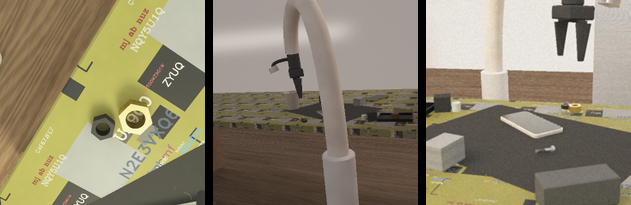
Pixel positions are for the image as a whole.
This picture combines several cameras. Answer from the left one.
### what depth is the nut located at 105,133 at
10 in

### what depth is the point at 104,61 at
9 in

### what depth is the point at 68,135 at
10 in

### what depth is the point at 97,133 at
10 in

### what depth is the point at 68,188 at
11 in

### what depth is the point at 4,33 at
38 in

